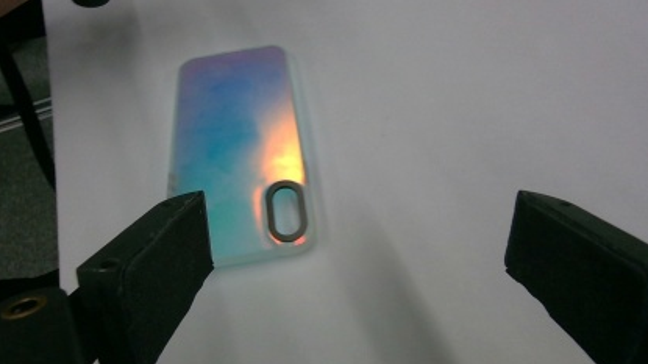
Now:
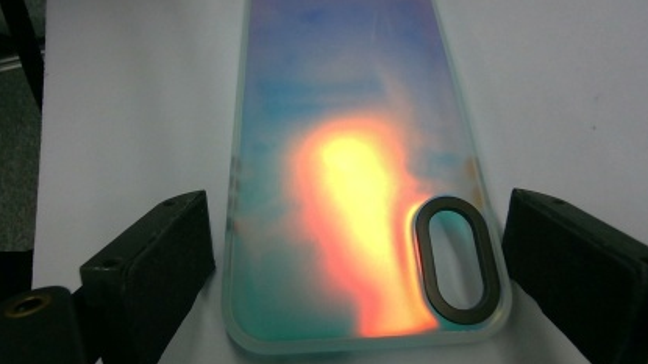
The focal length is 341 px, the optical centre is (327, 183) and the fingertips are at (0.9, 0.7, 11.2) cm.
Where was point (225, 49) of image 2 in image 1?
[166, 110]
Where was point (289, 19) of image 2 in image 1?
[205, 88]
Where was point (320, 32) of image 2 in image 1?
[224, 94]
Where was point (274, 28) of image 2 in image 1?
[194, 97]
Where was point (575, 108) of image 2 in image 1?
[374, 125]
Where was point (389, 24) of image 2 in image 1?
[261, 88]
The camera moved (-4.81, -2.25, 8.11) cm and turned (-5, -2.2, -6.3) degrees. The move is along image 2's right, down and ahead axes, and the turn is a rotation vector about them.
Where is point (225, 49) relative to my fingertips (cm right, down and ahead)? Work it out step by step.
In image 1: (166, 110)
Lens distortion: small
With the camera's turn undone = (166, 110) rotated by (5, 2.2, 6.3) degrees = (189, 63)
Disparity in x = 189 - 225 = -36 px
Pixels from centre = 189 - 327 = -138 px
Depth = (focal length * move right - pixels from centre * move ahead) / disparity = (341 * (-4.81) - (-138) * 8.11) / (-36) = (-1640.21 - (-1119.18)) / (-36) = -521.03 / (-36) = 14.5 cm
Right of the camera = (x - centre x) * depth / focal length = (225 - 327) * 14.5 / 341 = -4.3 cm
Down from the camera = (y - centre y) * depth / focal length = (49 - 183) * 14.5 / 341 = -5.7 cm
From the fingertips = (right, down, depth) - fingertips = (-4.3, -5.7, 14.5) - (0.9, 0.7, 11.2) = (-5.2, -6.4, 3.3) cm
Is that point where the fingertips would close? no
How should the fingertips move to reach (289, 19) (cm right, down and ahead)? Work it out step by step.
In image 1: (205, 88)
Lens distortion: small
With the camera's turn undone = (205, 88) rotated by (5, 2.2, 6.3) degrees = (229, 44)
Disparity in x = 229 - 289 = -60 px
Pixels from centre = 229 - 327 = -98 px
Depth = (focal length * move right - pixels from centre * move ahead) / disparity = (341 * (-4.81) - (-98) * 8.11) / (-60) = (-1640.21 - (-794.78)) / (-60) = -845.43 / (-60) = 14.1 cm
Right of the camera = (x - centre x) * depth / focal length = (289 - 327) * 14.1 / 341 = -1.6 cm
Down from the camera = (y - centre y) * depth / focal length = (19 - 183) * 14.1 / 341 = -6.8 cm
From the fingertips = (right, down, depth) - fingertips = (-1.6, -6.8, 14.1) - (0.9, 0.7, 11.2) = (-2.5, -7.5, 2.9) cm
Is that point where the fingertips would close? no
